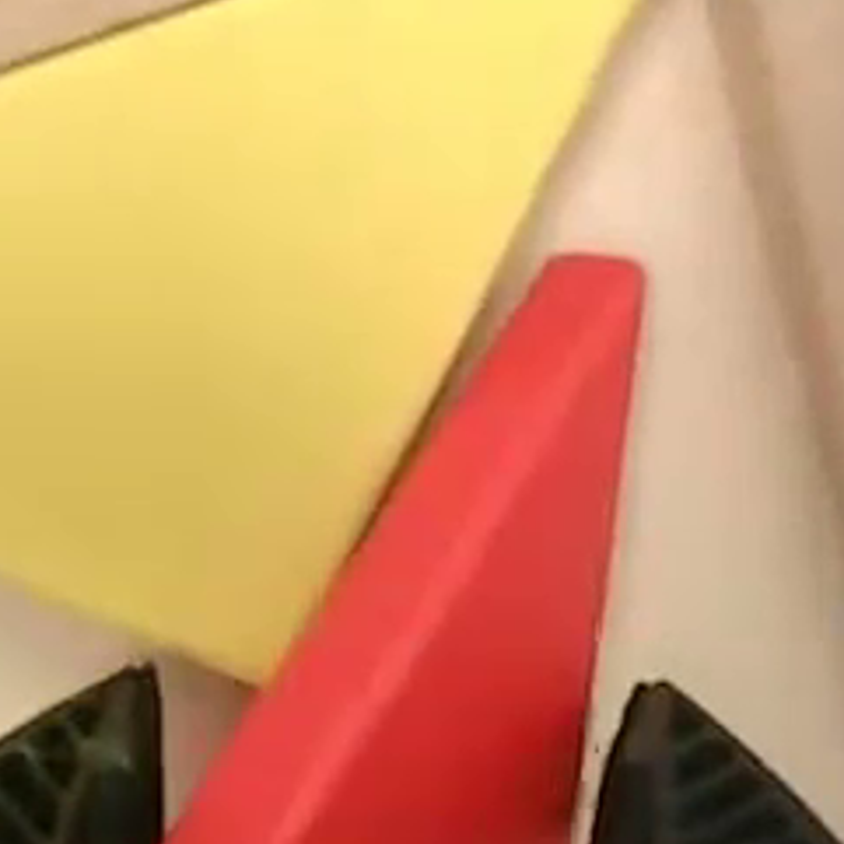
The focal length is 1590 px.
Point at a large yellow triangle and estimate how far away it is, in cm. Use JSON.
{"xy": [57, 302], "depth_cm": 11.4}
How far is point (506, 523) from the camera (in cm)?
11.0
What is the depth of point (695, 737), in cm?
10.9
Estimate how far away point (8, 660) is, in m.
0.127
